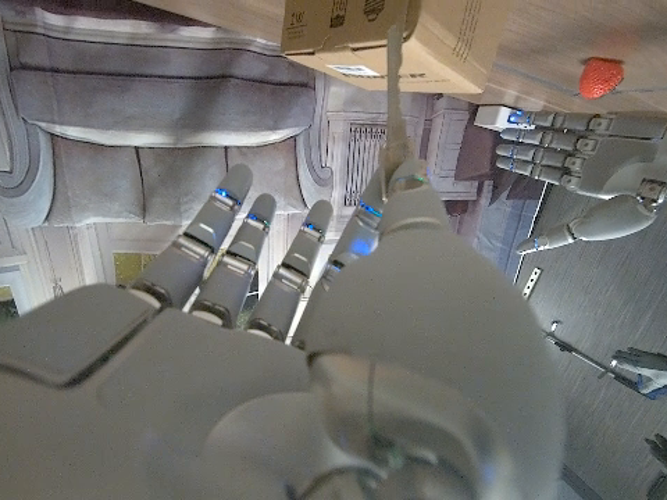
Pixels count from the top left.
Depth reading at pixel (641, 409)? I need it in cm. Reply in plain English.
176 cm, roughly.

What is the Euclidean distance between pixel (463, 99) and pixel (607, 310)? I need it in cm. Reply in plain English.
approx 201 cm

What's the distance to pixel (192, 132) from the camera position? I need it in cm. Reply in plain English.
63 cm, roughly.

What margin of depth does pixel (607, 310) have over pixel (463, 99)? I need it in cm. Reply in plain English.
About 124 cm.

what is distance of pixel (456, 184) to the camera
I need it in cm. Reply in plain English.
Around 96 cm.

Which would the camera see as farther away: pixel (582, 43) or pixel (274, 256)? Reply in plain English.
My answer is pixel (274, 256).

